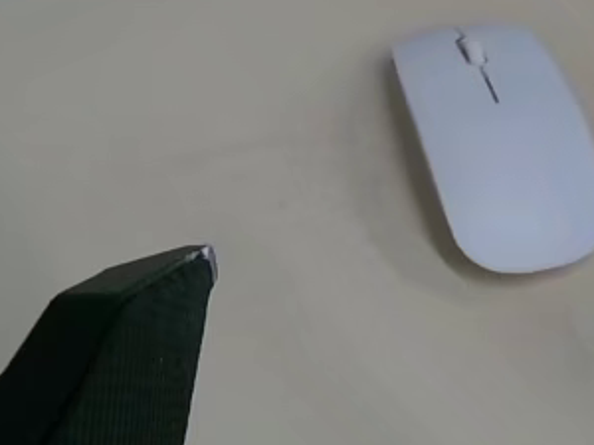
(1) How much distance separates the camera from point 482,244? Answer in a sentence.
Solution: Along the camera's viewing axis, point 482,244 is 23.3 centimetres out.
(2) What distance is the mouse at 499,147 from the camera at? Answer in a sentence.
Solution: From the lens, the mouse at 499,147 is about 25.3 centimetres away.
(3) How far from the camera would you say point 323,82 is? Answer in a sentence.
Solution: From the lens, point 323,82 is about 28.6 centimetres away.
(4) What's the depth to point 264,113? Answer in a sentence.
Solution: The distance from the camera to point 264,113 comes out to 28.0 centimetres.
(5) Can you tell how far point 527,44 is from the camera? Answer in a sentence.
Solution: The distance between the lens and point 527,44 is 28.0 centimetres.
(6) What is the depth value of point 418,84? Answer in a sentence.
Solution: From the viewpoint of this photo, point 418,84 is 27.2 centimetres away.
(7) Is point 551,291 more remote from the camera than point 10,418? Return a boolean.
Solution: true
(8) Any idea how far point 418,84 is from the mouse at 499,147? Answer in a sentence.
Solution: The distance separating point 418,84 and the mouse at 499,147 is roughly 3.9 centimetres.
